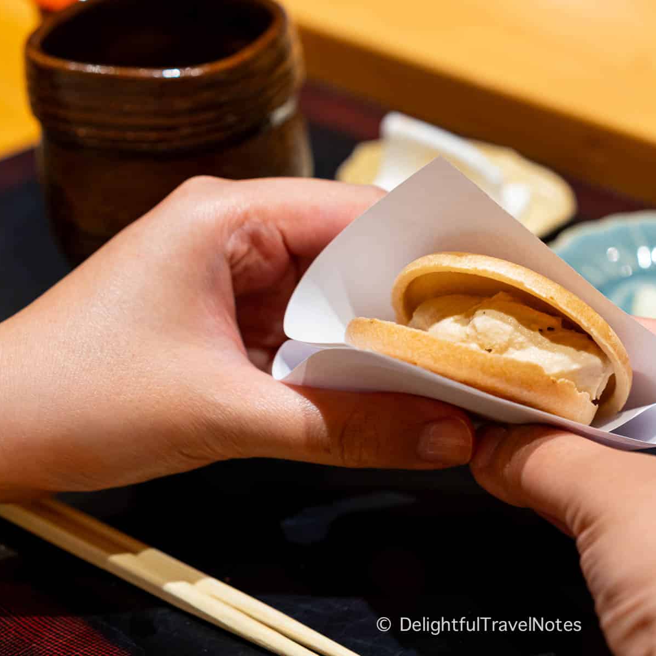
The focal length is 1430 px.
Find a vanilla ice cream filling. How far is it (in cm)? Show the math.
Position in the image: (517, 335)
Edges: (422, 304), (611, 369)
Size in the image = √((611 - 422)² + (369 - 304)²) = 200 px
Actual size ≈ 6.0 cm
Distance from the camera = focal length · actual size / size in the image = 1430 · 6.0 / 200 = 42.9 cm
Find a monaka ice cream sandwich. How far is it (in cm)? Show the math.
Position in the image: (502, 335)
Edges: (392, 298), (632, 376)
Size in the image = √((632 - 392)² + (376 - 298)²) = 252 px
Actual size ≈ 7.5 cm
Distance from the camera = focal length · actual size / size in the image = 1430 · 7.5 / 252 = 42.6 cm
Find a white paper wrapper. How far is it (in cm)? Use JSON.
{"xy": [482, 233], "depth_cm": 45.0}
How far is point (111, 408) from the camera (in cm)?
46.1
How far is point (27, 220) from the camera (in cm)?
67.9
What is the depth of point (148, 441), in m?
0.47
